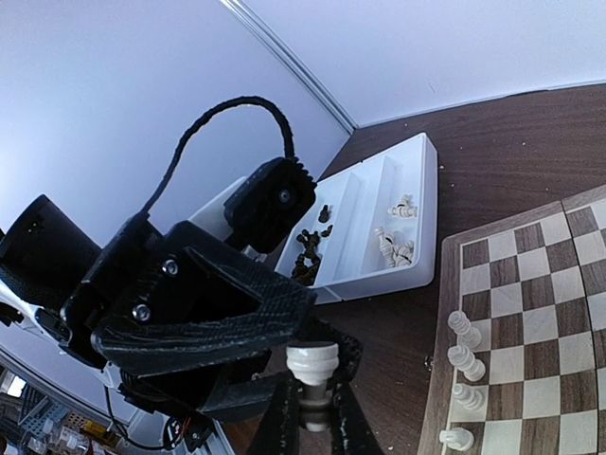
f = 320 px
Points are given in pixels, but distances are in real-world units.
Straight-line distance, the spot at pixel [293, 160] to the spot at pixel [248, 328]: one hundred eighteen millimetres.
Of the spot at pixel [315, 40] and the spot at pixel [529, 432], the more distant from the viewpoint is the spot at pixel [315, 40].
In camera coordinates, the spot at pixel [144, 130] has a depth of six hundred twenty-seven millimetres.
